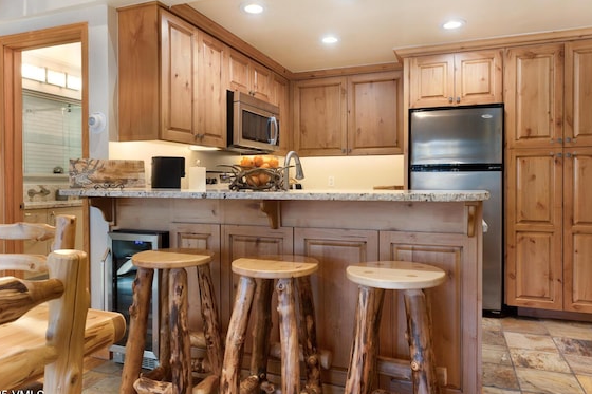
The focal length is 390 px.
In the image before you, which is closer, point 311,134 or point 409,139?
point 409,139

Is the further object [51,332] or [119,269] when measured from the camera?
[119,269]

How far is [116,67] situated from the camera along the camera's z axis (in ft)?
8.71

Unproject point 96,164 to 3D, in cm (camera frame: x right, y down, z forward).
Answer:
(-115, -19, 230)

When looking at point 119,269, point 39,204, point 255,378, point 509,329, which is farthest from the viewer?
point 39,204

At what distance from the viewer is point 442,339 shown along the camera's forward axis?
1752 mm

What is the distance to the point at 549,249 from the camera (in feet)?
10.4

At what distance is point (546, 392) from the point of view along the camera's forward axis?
80.9 inches

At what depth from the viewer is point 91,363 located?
7.93 ft

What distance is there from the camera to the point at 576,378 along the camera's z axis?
2206 mm

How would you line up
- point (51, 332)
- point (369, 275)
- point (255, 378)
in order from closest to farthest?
point (51, 332)
point (369, 275)
point (255, 378)

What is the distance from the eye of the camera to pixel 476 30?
10.3 ft

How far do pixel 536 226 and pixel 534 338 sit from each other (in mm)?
912

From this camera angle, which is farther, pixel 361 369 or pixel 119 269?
pixel 119 269

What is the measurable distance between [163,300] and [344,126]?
296cm

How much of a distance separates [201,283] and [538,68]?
318 centimetres

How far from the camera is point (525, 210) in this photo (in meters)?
3.24

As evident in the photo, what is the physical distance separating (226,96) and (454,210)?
2283mm

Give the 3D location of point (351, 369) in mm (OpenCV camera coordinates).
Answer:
(206, 637, 1460)

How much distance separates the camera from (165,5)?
8.48 ft

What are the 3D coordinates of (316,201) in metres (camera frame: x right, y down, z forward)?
(0.10, 0.02, 1.94)

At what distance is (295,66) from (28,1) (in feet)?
7.82

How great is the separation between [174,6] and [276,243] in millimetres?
1792
